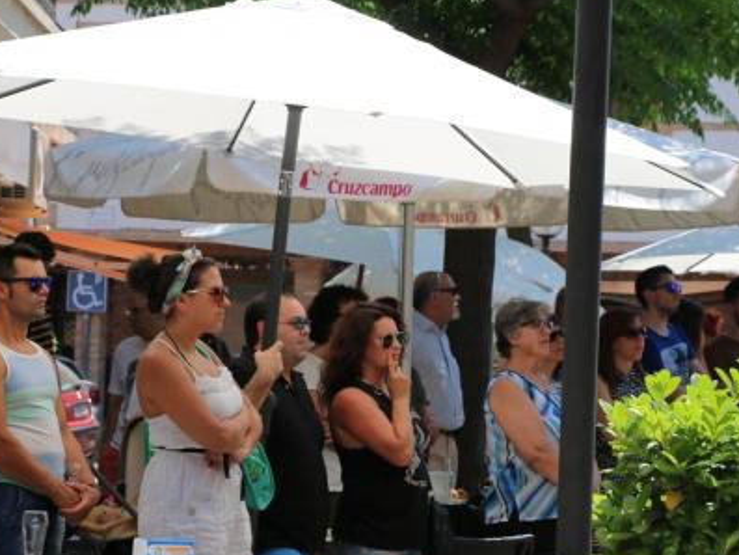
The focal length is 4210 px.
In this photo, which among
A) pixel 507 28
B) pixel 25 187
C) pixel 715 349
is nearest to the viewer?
pixel 715 349

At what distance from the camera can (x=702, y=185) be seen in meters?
19.1

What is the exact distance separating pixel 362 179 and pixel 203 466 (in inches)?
227

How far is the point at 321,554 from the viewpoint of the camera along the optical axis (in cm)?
1608

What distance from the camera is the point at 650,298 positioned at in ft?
80.0

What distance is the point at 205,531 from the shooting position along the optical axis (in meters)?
14.3

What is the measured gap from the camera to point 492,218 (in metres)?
25.7

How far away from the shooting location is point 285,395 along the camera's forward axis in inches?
629

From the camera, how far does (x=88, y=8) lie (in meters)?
45.3

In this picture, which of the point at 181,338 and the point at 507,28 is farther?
the point at 507,28

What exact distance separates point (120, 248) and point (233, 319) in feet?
59.3

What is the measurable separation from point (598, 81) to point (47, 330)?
7.14m

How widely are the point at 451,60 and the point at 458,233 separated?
15.9m

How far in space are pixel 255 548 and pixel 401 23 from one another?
18019 millimetres

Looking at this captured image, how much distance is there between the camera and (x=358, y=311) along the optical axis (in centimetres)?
1666

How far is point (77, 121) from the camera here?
61.9 feet

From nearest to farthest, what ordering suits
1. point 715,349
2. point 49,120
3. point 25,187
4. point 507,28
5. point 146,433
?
1. point 146,433
2. point 49,120
3. point 715,349
4. point 507,28
5. point 25,187

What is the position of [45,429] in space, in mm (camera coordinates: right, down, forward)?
(-1178, 552, 15297)

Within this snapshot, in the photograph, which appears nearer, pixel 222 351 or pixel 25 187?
pixel 222 351

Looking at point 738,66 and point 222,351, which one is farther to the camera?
point 738,66

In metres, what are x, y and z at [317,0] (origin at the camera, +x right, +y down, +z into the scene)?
(-0.22, -1.15, 17.43)

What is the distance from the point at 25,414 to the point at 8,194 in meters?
36.6

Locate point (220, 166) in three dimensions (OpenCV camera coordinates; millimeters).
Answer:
(-780, -580, 22046)
